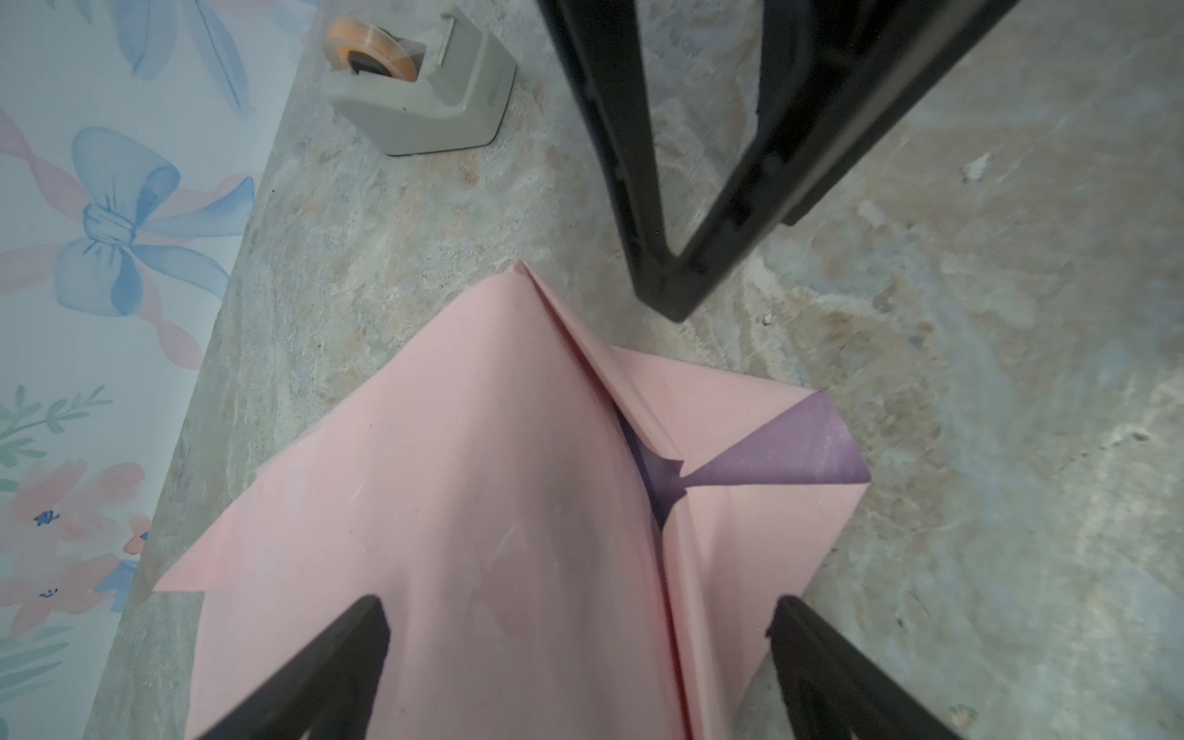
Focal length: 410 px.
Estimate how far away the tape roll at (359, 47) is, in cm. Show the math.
True span ≈ 5.0 cm
Opposite edges: (325, 40), (409, 54)
Span in pixels = √((409 - 325)² + (54 - 40)²) = 85 px
Distance from the camera = focal length × true span / span in pixels = 410 × 5.0 / 85 = 24.1 cm
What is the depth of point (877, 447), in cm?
13.2
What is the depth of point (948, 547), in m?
0.12
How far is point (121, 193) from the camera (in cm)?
35.2
